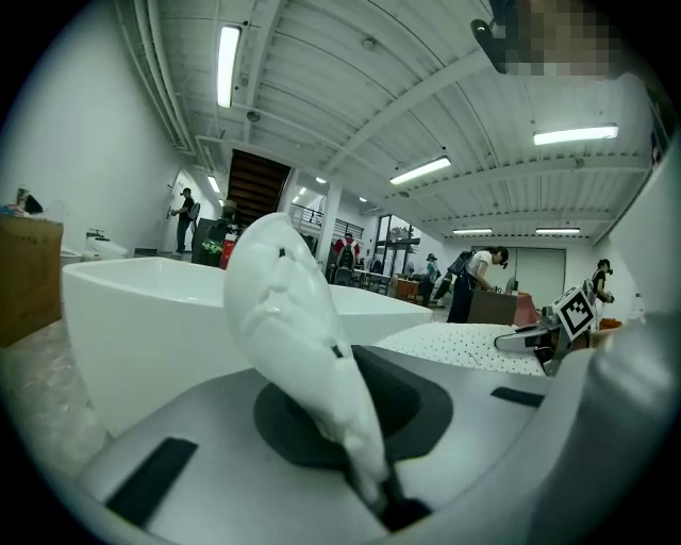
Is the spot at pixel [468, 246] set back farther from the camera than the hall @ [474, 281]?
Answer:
Yes.
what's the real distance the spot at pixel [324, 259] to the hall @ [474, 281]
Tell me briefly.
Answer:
Straight line: 2.60 m.
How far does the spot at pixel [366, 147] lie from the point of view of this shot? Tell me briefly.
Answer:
Somewhere near 2.42 m.
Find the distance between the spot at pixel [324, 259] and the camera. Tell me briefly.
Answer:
Maybe 3.29 m.
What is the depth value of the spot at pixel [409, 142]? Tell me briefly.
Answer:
2.05 m from the camera.
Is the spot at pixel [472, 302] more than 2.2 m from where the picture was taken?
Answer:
No.
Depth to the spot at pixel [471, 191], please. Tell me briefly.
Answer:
Approximately 2.73 m.
